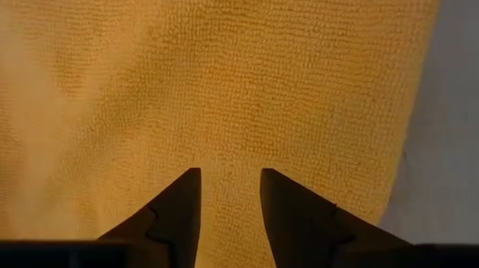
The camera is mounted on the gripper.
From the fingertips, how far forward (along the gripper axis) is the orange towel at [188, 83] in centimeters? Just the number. 3.4
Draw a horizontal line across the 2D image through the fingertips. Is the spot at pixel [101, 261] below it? yes
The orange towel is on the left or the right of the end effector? left
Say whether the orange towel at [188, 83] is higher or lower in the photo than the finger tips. higher
